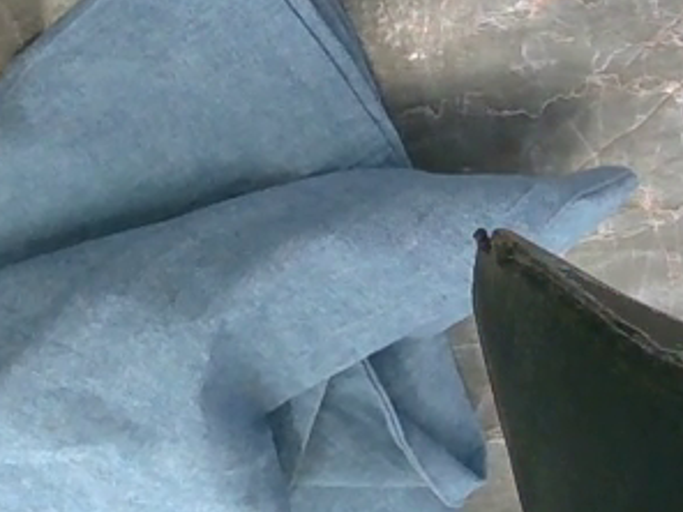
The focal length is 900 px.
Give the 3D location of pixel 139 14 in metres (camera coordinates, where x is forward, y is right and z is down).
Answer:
(0.280, -0.065, -0.078)

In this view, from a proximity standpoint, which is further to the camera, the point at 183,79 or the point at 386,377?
the point at 386,377

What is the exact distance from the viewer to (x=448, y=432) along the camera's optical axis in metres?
0.35

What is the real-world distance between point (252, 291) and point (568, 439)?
157mm

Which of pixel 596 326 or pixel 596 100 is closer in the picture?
pixel 596 326

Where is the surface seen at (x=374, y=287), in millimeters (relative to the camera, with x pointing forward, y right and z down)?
(272, 9, 9)

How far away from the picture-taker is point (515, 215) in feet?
0.89

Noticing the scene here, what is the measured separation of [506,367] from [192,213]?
170mm

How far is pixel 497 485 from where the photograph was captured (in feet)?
1.32

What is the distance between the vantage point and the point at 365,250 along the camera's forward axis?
266mm

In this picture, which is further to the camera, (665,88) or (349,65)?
(665,88)

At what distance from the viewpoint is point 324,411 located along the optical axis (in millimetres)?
332

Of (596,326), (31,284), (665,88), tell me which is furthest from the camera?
(665,88)

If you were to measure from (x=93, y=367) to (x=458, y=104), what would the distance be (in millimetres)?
154

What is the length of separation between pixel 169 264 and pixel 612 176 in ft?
0.45

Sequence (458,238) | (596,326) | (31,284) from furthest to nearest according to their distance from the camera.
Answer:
(31,284)
(458,238)
(596,326)

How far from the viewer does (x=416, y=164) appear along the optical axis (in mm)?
332

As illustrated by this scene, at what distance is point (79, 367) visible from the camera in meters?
0.27

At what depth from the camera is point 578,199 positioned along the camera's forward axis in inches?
10.86

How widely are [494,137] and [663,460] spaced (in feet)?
0.80

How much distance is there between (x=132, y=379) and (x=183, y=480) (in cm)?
3.8

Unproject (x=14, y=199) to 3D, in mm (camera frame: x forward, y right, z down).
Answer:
(310, -116, -20)

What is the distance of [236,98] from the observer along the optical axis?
286 mm
